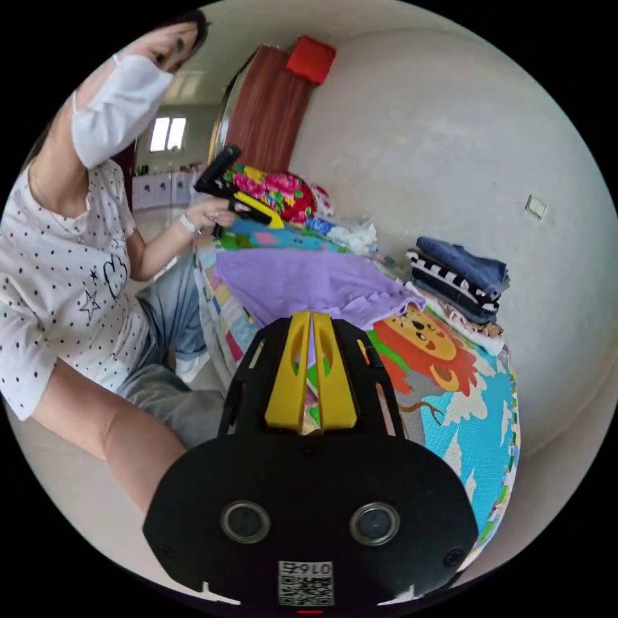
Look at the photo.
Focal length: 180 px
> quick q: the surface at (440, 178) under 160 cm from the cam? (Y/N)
Y
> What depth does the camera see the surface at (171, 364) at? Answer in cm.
86.9 cm
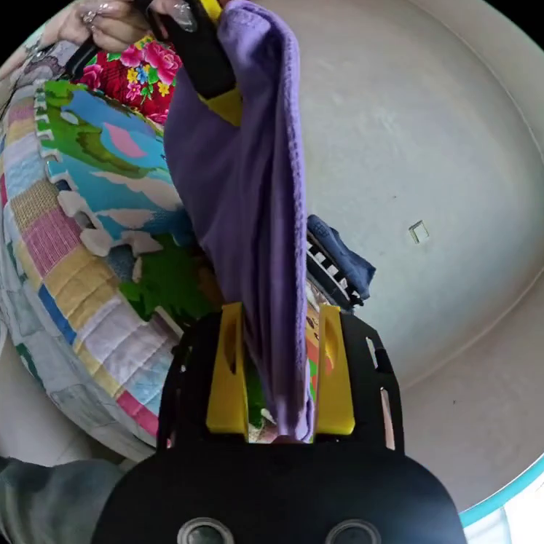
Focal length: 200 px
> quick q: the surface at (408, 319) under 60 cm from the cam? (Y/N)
N
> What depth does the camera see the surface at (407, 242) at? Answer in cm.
128.5 cm
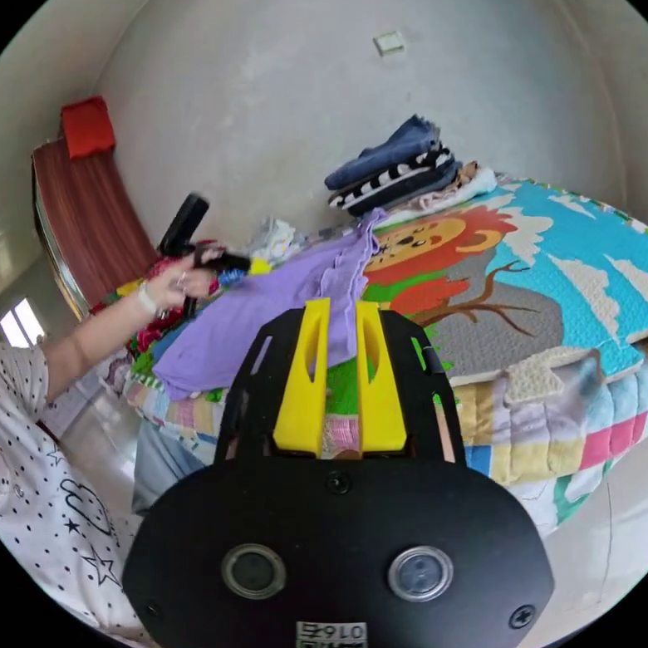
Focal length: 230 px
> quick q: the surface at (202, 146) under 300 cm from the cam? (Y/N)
Y
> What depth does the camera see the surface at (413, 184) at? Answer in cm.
72.1 cm
